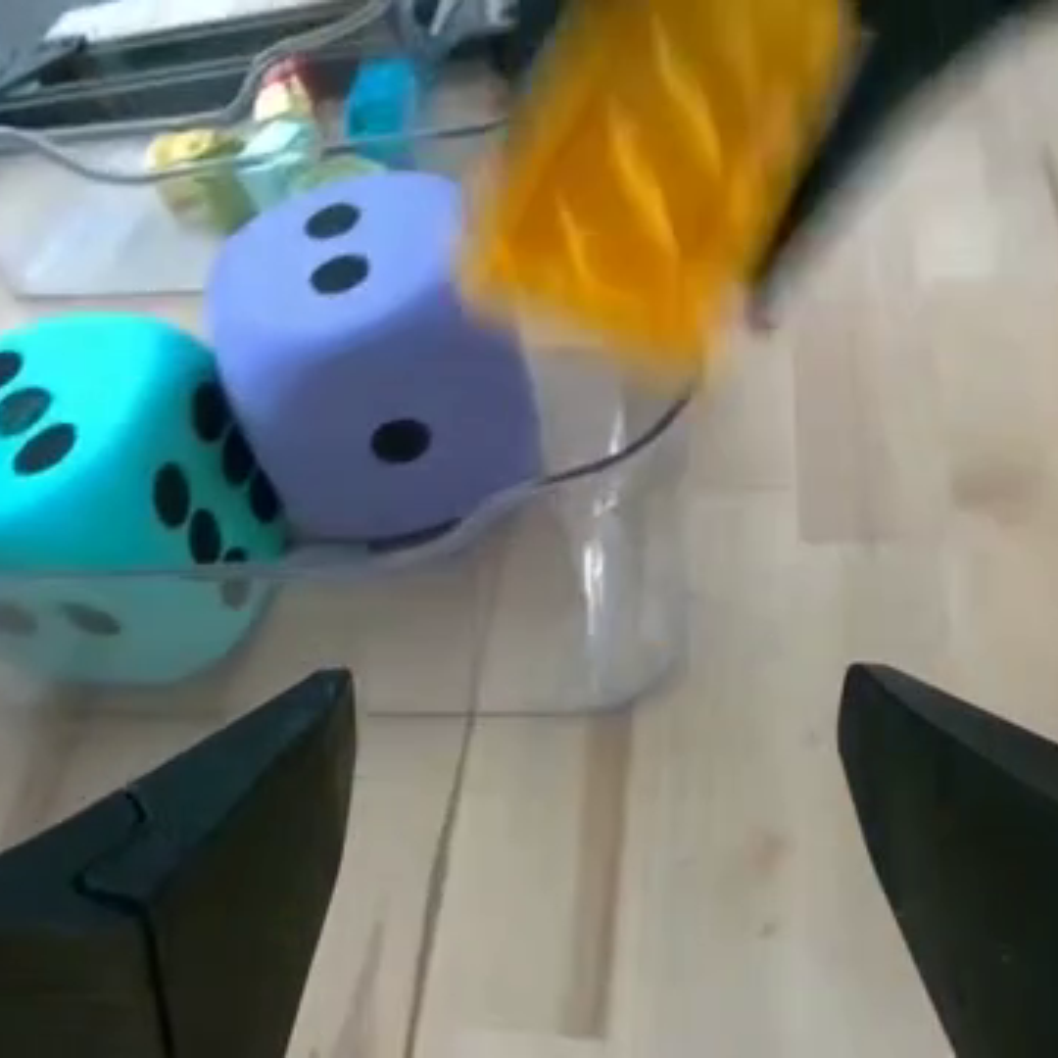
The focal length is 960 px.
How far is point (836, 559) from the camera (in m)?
0.268
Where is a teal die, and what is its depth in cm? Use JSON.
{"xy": [69, 474], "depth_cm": 22.9}
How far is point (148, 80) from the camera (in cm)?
53.0
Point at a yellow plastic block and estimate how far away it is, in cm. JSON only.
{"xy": [680, 92], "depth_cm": 11.0}
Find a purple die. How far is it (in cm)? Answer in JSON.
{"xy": [380, 392], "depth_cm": 25.5}
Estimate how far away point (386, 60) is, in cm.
48.6
